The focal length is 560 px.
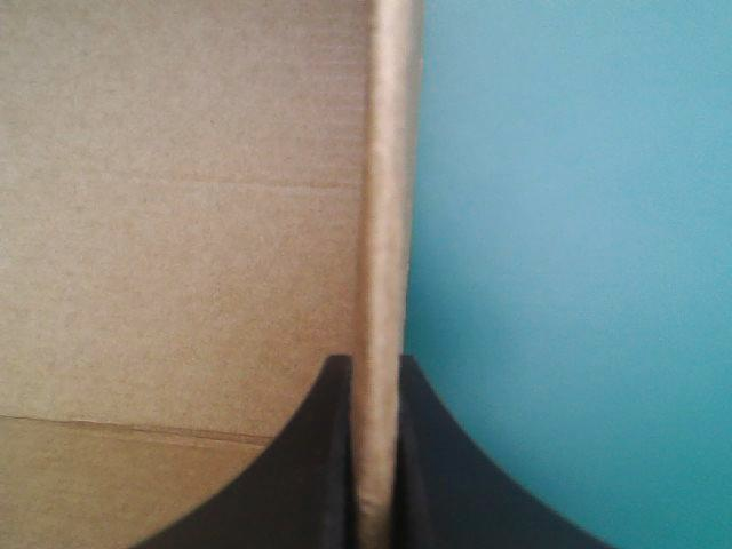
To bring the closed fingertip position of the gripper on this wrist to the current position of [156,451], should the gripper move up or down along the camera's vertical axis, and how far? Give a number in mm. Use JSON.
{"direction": "down", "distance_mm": 31}

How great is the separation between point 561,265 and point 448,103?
0.064m

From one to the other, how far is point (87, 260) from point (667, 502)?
0.659ft

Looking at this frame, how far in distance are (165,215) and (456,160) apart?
0.309 ft

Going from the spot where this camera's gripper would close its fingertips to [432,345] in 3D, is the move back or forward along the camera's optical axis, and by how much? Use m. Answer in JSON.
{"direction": "forward", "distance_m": 0.067}

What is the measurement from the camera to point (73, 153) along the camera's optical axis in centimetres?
17.5

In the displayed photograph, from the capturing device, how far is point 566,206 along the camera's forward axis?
0.602 ft

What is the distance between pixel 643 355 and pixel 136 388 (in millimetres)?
162

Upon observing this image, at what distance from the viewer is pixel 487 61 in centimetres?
18.4

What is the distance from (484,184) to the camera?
0.609 ft

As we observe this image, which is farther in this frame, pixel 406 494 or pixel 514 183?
pixel 514 183

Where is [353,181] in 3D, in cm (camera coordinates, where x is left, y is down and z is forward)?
(0.3, -2.0, 17.0)

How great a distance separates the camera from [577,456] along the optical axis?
187 millimetres

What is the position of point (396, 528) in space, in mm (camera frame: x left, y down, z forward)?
(-5, 43, 88)

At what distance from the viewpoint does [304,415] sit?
92mm

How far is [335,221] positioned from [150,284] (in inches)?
2.40

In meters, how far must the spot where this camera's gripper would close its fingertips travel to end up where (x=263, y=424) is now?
0.067

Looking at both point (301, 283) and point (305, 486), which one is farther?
point (301, 283)

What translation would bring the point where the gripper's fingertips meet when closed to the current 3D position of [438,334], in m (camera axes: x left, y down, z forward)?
(-0.023, -0.003, 0.066)

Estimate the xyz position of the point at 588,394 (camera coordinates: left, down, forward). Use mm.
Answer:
(-73, 48, 185)

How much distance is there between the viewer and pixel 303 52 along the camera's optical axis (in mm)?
169

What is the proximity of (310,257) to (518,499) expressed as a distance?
11.2 cm

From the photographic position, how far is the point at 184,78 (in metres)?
0.170

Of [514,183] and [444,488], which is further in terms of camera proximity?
[514,183]

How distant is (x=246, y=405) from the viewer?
177 mm
